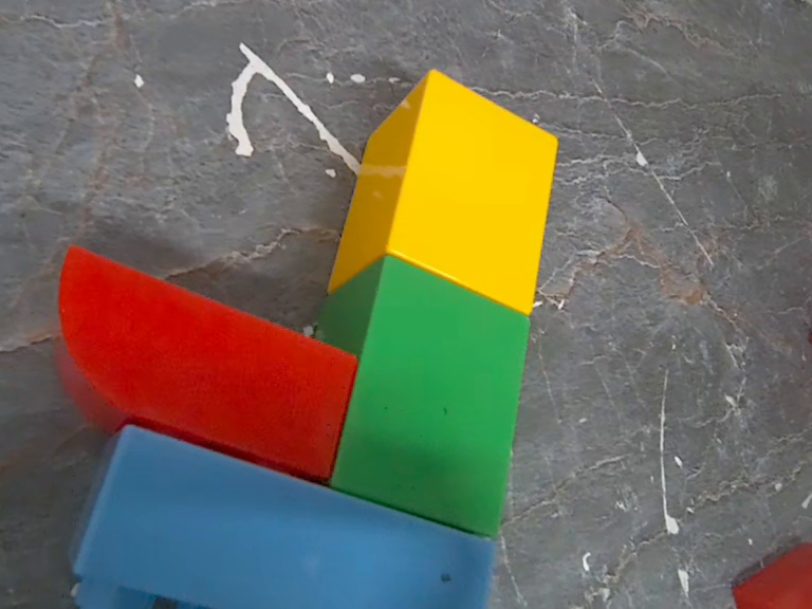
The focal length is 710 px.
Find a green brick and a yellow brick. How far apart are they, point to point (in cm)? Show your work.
Green brick: at (428, 436), depth ≈ 12.1 cm
Yellow brick: at (457, 162), depth ≈ 13.7 cm
Gap in the image plane ≈ 4.6 cm
Depth gap = 13.7 − 12.1 = 1.6 cm
Distance = √(gap in the image plane² + depth gap²) = √(4.6² + 1.6²) = 4.9 cm
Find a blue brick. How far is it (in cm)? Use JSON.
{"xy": [358, 580], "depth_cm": 10.9}
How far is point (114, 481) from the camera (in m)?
0.098
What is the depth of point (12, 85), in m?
0.136
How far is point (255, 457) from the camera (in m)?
0.108
